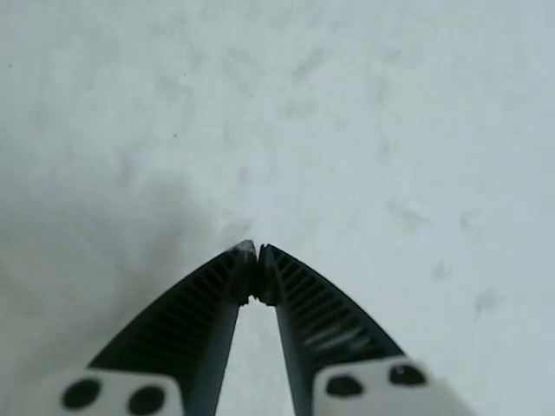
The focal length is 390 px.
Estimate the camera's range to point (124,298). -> Around 15.0 cm
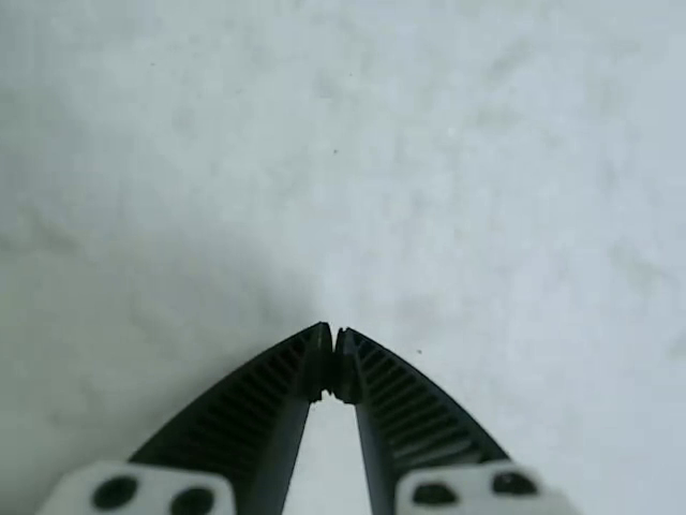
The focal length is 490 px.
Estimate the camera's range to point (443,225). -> Around 16.9 cm
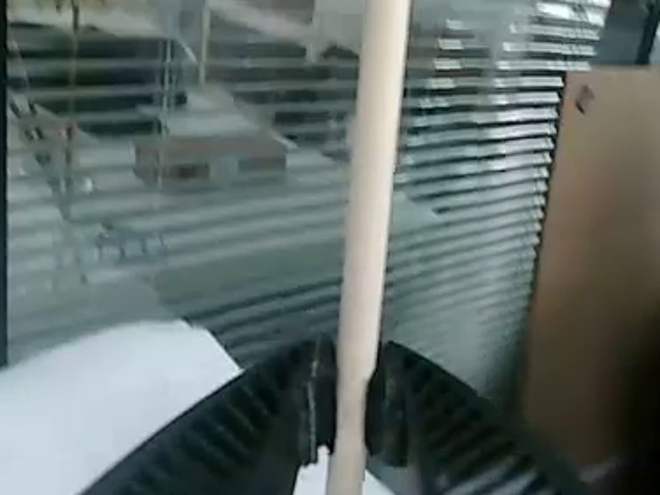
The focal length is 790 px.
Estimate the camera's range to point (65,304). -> Around 76.3 cm
